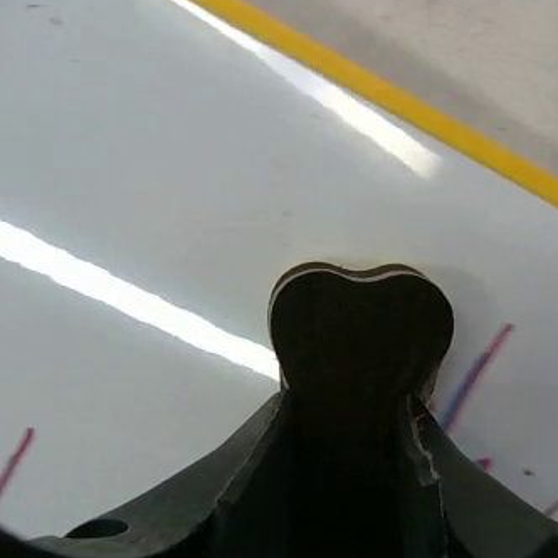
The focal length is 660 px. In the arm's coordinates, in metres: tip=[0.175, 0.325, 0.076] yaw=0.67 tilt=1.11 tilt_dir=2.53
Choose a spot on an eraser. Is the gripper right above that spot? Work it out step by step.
Eraser: pixel (360, 321)
Where the gripper would land: (349, 412)
Gap right in the picture ≈ 0.009 m
Gap up in the picture ≈ 0.018 m
Picture right, in the arm's axes = (cos(yaw), sin(yaw)) = (cos(0.67), sin(0.67)) = (0.784, 0.621)
Picture up, in the arm's axes = (-sin(yaw), cos(yaw)) = (-0.621, 0.784)
Move = gap right · picture right + gap up · picture up = 0.009 · (0.784, 0.621) + 0.018 · (-0.621, 0.784) = (-0.004, 0.020) m
Goal = tip + move = (0.175, 0.325) + (-0.004, 0.020) = (0.171, 0.345) m
Distance to move = √((-0.004)² + 0.020²) = 0.02040 m
Lined up (within 0.02 m)? 0.02040 ≥ 0.02, so no
